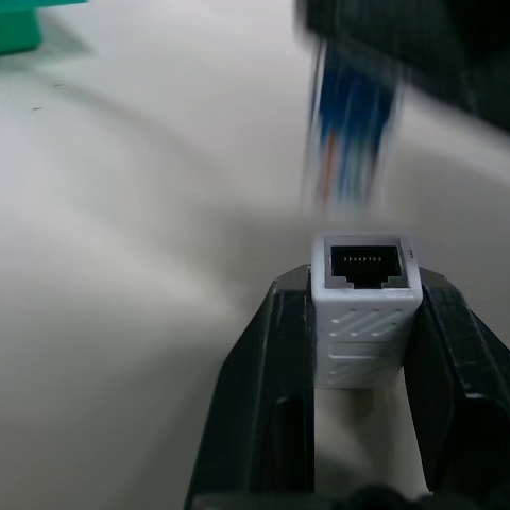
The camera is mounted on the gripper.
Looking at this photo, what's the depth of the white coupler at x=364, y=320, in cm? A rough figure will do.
~8 cm

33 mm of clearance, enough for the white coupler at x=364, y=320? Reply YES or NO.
YES

